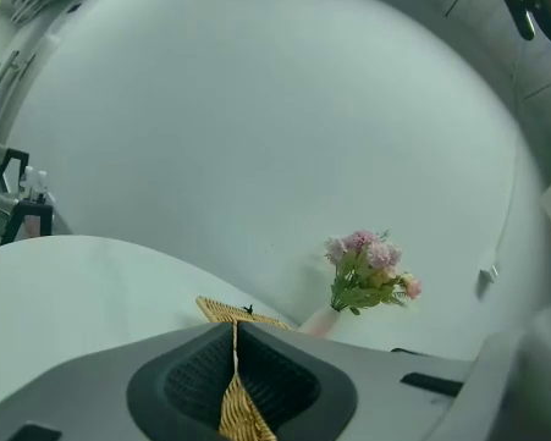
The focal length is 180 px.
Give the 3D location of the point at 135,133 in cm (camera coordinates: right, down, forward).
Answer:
(-50.0, -33.7, 52.7)

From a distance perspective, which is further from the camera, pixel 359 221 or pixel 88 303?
pixel 359 221

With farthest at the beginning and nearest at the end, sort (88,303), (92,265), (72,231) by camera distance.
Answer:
(72,231)
(92,265)
(88,303)

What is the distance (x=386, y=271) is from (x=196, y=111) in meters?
0.70

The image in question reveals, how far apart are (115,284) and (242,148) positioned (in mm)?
477

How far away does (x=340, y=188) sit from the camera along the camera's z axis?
0.54 meters

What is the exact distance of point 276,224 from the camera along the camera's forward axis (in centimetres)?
52.7

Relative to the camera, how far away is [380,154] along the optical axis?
0.54 metres

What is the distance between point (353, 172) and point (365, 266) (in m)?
0.30

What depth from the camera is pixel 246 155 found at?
531mm

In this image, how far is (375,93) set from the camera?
0.55 meters

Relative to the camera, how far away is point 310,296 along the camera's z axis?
52.5cm

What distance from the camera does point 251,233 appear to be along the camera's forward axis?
1.720ft

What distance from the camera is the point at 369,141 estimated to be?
0.54 meters

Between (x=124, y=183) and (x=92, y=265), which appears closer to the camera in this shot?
(x=92, y=265)

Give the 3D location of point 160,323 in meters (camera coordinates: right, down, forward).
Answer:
(-0.152, 0.142, 0.198)

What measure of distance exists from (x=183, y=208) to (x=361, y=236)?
48.2cm

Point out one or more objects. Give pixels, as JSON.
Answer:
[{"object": "wicker box", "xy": [233, 314]}]
